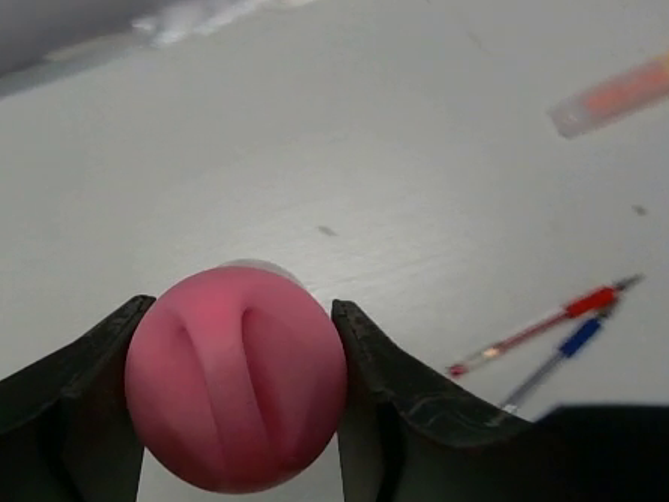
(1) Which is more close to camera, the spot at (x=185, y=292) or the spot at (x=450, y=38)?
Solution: The spot at (x=185, y=292).
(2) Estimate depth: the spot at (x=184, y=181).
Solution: About 408 millimetres.
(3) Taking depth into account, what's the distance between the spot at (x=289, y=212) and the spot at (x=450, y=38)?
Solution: About 170 millimetres.
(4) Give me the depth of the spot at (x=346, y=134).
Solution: About 416 millimetres.
